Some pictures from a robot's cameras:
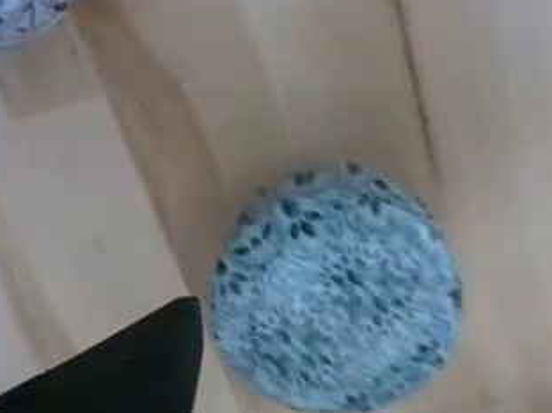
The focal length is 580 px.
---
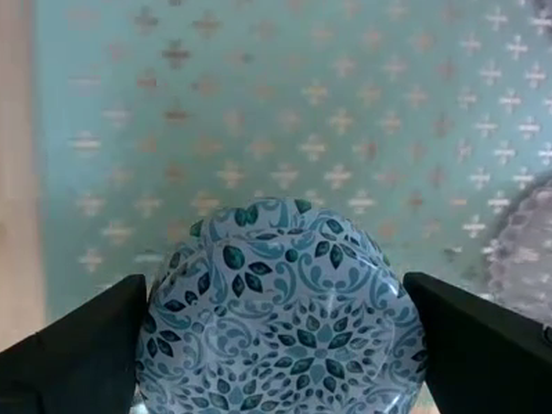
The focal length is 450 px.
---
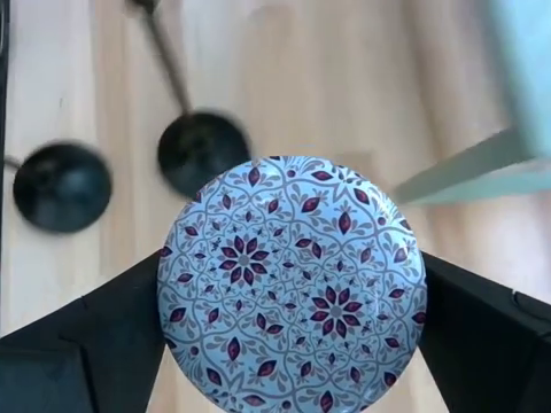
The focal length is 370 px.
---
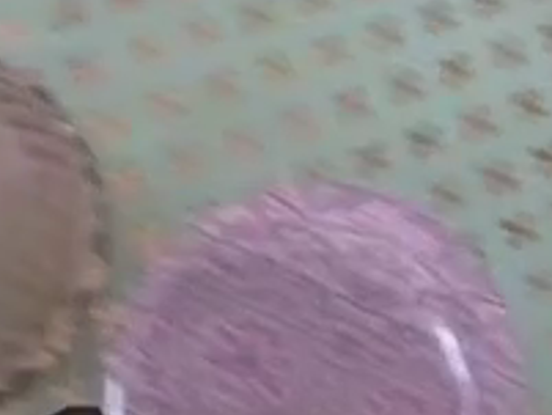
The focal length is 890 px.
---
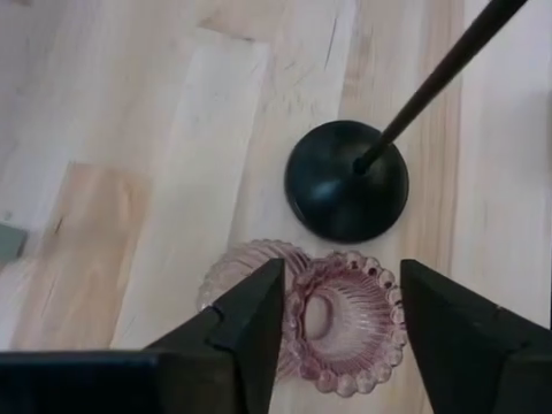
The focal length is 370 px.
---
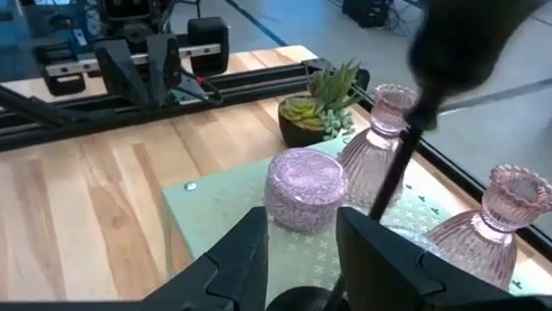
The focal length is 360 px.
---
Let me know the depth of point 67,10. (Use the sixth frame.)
about 92.2 inches
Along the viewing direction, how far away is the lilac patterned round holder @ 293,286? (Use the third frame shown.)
about 3.2 inches
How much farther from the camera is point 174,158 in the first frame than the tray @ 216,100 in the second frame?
1.9 inches
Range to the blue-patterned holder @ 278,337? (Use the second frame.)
about 3.5 inches
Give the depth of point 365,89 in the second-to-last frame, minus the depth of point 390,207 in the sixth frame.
-2.6 inches
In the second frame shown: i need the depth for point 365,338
about 3.5 inches
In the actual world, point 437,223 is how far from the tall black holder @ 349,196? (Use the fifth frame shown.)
about 2.8 inches
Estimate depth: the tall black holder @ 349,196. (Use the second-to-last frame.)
about 8.4 inches
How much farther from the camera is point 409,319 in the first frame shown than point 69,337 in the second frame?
2.7 inches
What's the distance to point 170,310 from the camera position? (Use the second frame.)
about 3.4 inches
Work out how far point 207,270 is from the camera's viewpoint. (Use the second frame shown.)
about 3.3 inches
